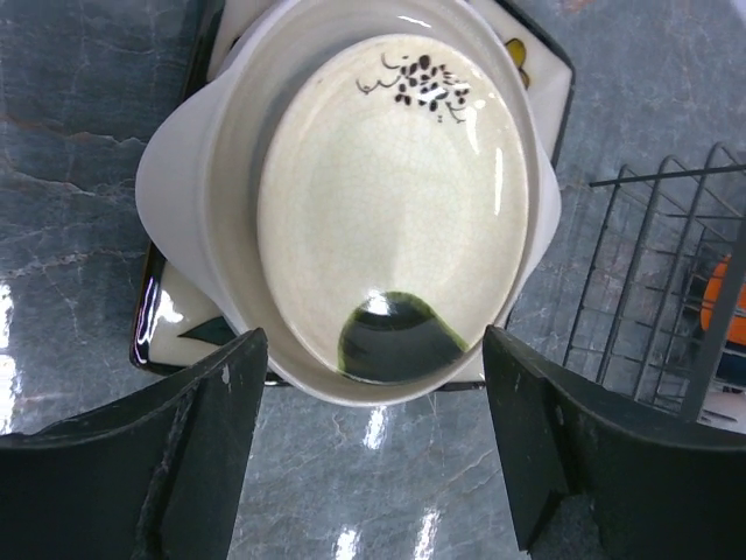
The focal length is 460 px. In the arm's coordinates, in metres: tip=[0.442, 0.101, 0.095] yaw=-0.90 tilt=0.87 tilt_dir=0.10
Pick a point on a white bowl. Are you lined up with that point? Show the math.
White bowl: pixel (203, 160)
Going straight down, the gripper lands at: (314, 309)
Gap right in the image: about -0.041 m
Gap up in the image: about 0.057 m
Image right, in the arm's axes = (cos(yaw), sin(yaw)) = (cos(-0.90), sin(-0.90)) = (0.622, -0.783)
Image up, in the arm's axes = (-sin(yaw), cos(yaw)) = (0.783, 0.622)
Move = gap right * image right + gap up * image up = -0.041 * (0.622, -0.783) + 0.057 * (0.783, 0.622) = (0.019, 0.068) m
Goal = tip + move = (0.442, 0.101) + (0.019, 0.068) = (0.461, 0.169) m
Length of the move = sqrt(0.019^2 + 0.068^2) = 0.071 m
Lined up (within 0.02 m)? 0.071 >= 0.02, so no
